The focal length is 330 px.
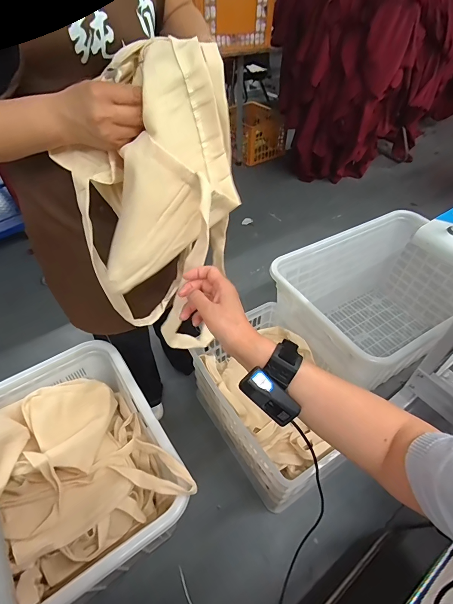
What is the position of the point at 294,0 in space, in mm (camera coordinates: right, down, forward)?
(324, -1438, 1564)

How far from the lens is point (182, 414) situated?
1117 millimetres

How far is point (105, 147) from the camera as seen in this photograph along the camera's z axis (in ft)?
1.288

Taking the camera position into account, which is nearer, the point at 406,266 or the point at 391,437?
the point at 391,437

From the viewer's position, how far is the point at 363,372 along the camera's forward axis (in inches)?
35.46

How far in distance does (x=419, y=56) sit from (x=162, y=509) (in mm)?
2048

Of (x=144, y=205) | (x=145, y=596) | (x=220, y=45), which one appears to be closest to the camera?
(x=144, y=205)

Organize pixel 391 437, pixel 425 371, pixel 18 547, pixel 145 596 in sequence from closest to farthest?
pixel 391 437, pixel 18 547, pixel 145 596, pixel 425 371

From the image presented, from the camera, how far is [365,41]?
1.425 meters

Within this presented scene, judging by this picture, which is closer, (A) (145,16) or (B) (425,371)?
(A) (145,16)

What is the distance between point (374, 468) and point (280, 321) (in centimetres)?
76.4

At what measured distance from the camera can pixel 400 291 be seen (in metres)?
1.460

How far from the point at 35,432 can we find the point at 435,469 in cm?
74.6

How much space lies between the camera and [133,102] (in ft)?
1.211

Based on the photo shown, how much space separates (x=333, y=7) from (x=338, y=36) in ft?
0.356

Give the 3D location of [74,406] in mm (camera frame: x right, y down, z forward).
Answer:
(-359, 247, 778)

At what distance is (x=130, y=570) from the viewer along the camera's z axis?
0.822 m

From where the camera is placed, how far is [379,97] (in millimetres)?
1634

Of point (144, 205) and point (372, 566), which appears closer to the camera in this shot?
point (144, 205)

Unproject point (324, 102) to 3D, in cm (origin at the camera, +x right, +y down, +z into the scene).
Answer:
(51.8, -105.6, 173.4)

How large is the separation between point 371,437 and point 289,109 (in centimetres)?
203.3

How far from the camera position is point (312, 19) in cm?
153.0

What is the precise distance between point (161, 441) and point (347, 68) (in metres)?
1.787
